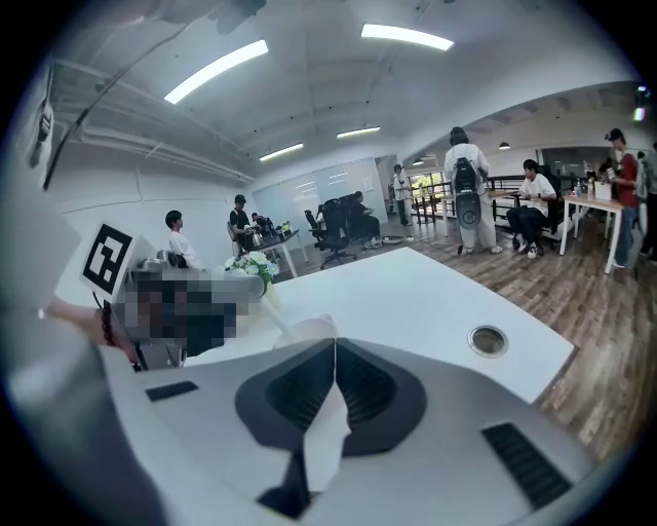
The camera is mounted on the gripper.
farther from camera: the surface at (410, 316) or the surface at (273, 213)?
The surface at (273, 213) lies farther out.
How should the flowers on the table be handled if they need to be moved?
Gently, without squeezing the blooms.
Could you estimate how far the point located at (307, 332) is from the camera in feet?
Estimated at 0.6 ft.
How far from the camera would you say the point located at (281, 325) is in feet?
Estimated at 0.5 ft.
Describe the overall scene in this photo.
A gripper is held over a white table in a bright, open room with a wood-look floor and long ceiling lights. Several people are standing or sitting around other tables in the background. There are also flowers and a black-and-white square marker on the left.
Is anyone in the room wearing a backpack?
Yes, a person standing in the background has a dark backpack on.
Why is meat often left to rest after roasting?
So it keeps more of its juices.
